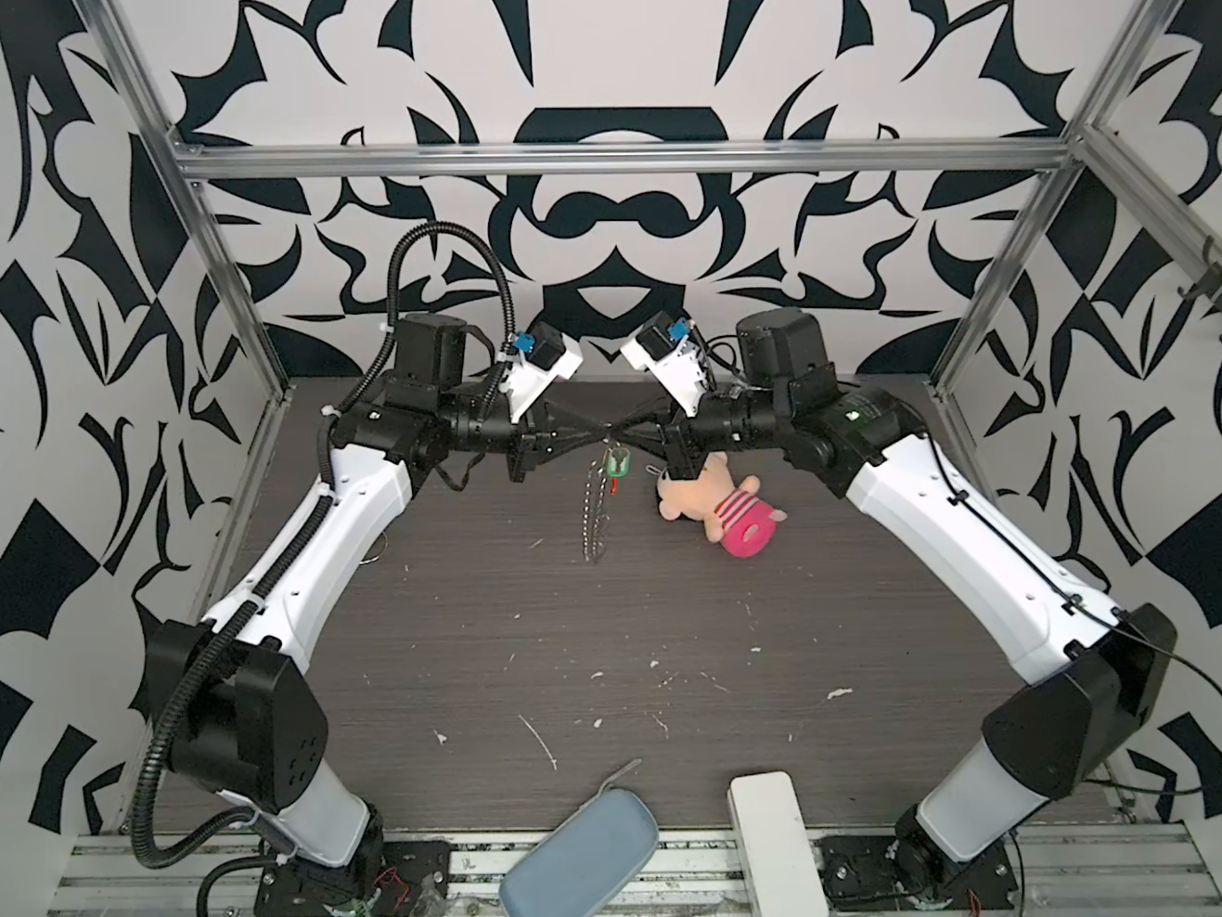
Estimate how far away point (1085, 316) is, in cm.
94.0
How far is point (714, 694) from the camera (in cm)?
89.2
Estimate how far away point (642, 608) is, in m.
0.97
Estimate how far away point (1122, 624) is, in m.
0.45
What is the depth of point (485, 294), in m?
1.18
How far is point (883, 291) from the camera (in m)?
1.16
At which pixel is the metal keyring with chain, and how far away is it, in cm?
(595, 484), 79.1 cm
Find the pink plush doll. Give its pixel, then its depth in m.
(734, 517), 0.987 m
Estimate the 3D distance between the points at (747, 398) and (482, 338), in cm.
25.0
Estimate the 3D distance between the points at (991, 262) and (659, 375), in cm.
78.2
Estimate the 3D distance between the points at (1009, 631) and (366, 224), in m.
0.96
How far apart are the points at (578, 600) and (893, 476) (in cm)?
53.7
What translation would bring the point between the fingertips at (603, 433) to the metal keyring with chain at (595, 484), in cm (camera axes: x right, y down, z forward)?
-0.8, 5.6, 5.9
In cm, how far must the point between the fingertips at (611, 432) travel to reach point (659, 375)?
10.8
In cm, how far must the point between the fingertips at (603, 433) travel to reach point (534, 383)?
10.9
